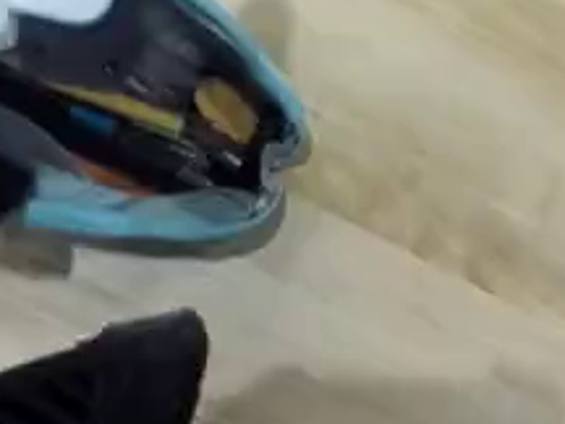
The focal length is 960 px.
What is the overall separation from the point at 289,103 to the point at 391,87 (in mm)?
98

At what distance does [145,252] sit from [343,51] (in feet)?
0.528

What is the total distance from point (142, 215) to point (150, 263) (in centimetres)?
4.7

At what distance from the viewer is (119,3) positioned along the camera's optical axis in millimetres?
251

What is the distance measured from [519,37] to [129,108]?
234mm

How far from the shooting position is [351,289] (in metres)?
0.532

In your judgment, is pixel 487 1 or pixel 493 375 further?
pixel 487 1

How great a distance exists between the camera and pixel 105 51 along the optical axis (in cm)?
25.4

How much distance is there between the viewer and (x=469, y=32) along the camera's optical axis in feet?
1.856

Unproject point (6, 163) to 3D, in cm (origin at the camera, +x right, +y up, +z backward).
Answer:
(-11.3, 1.9, -42.0)

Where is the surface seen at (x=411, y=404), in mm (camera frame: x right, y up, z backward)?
(72, -107, -522)

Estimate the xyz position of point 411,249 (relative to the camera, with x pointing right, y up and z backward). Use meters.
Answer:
(0.074, -0.022, -0.538)

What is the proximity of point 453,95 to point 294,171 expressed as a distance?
0.105 metres

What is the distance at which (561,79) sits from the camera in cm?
56.4

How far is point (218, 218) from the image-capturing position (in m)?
0.484

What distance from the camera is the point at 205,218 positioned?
1.593 feet

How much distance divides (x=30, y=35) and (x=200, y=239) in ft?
0.805

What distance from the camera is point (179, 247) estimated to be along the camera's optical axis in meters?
0.530

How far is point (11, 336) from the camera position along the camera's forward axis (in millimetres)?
516
